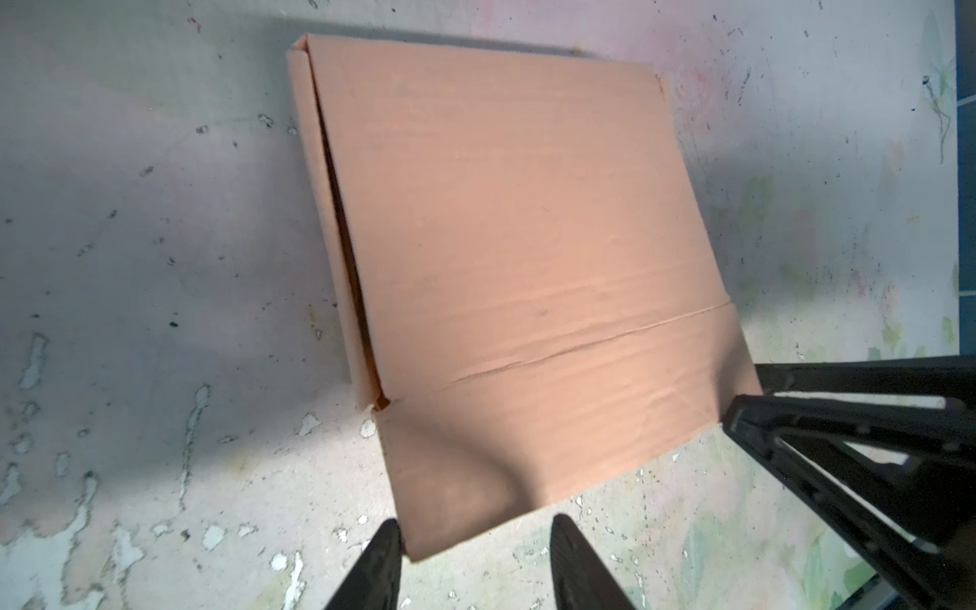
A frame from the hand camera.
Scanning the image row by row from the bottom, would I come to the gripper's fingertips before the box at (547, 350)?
yes
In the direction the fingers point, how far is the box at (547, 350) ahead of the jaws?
3.5 cm
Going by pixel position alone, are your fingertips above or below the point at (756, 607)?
above
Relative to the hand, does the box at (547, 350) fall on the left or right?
right
